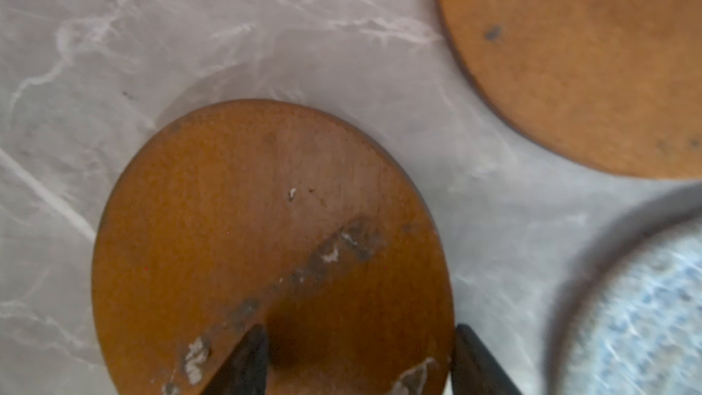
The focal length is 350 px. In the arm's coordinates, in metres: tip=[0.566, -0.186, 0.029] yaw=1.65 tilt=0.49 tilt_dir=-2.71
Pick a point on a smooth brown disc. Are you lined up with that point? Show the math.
Smooth brown disc: at (266, 220)
Going straight down, the gripper lands at: (356, 348)
Offset right in the picture: about -0.024 m
Offset up in the picture: about 0.033 m
Picture right, in the arm's axes = (cos(yaw), sin(yaw)) = (cos(1.65), sin(1.65)) = (-0.079, 0.997)
Picture up, in the arm's axes = (-sin(yaw), cos(yaw)) = (-0.997, -0.079)
Move = offset right * picture right + offset up * picture up = -0.024 * (-0.079, 0.997) + 0.033 * (-0.997, -0.079) = (-0.031, -0.027) m
Target = tip + move = (0.566, -0.186) + (-0.031, -0.027) = (0.535, -0.213) m
Length of the move = sqrt((-0.031)^2 + (-0.027)^2) = 0.041 m
Lined up (within 0.02 m)? 0.041 >= 0.02, so no
